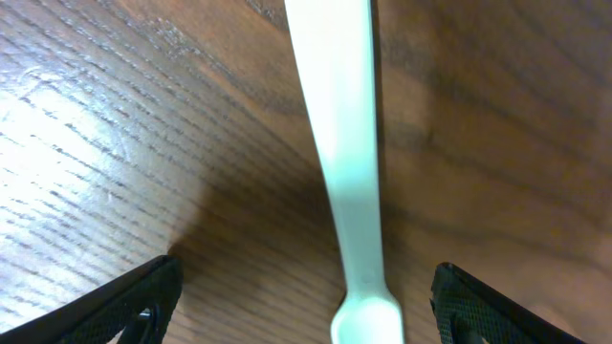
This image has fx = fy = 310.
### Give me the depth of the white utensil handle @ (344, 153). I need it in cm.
8.8 centimetres, roughly.

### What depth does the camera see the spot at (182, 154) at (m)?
Close to 0.089 metres.

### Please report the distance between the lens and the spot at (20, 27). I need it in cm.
About 7.6 centimetres from the camera.

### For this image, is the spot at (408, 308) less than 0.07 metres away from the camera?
No.

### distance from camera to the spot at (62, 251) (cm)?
9.1 centimetres, roughly.

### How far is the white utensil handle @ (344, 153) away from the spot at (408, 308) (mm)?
Straight line: 68 millimetres.

